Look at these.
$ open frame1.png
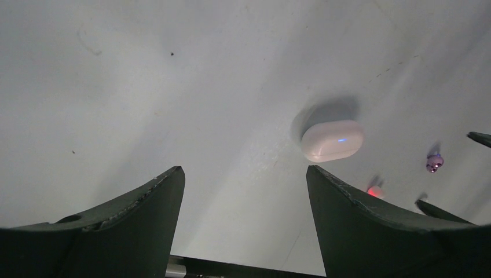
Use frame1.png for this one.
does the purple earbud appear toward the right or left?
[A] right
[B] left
[A] right

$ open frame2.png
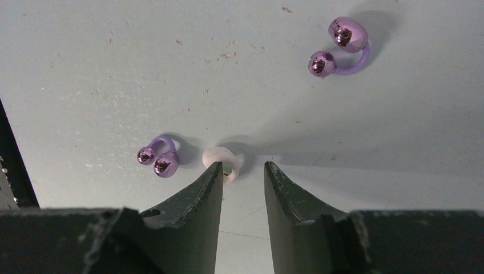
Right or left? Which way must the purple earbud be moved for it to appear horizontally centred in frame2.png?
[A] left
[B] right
[B] right

